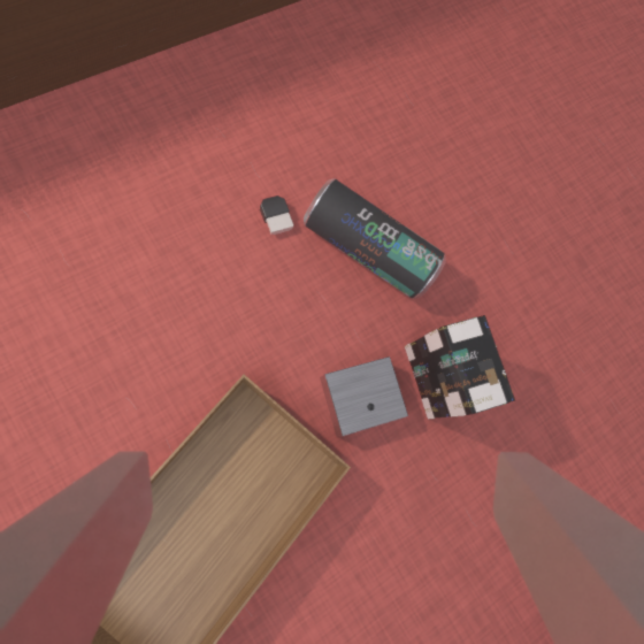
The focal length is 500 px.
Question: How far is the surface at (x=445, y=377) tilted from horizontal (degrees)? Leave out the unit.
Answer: 90

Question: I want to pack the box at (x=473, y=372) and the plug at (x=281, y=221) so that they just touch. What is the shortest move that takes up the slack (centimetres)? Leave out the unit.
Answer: 15.9

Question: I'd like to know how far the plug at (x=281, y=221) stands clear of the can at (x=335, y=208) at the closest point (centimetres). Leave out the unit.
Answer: 1.1

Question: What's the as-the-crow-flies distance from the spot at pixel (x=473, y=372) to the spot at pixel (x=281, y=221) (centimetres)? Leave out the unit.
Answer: 22.8

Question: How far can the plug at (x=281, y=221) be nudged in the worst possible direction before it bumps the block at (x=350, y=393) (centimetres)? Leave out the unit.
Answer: 14.6

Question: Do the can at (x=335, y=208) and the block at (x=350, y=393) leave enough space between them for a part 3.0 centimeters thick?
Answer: Yes.

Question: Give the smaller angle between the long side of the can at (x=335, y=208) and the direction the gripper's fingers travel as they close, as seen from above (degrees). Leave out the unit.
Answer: 32

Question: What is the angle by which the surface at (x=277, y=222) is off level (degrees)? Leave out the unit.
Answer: 2

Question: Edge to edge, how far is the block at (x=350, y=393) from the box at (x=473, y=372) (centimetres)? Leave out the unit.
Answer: 2.7

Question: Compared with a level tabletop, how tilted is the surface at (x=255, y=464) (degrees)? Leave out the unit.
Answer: 0

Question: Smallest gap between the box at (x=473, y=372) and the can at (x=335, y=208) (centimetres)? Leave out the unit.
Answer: 3.9

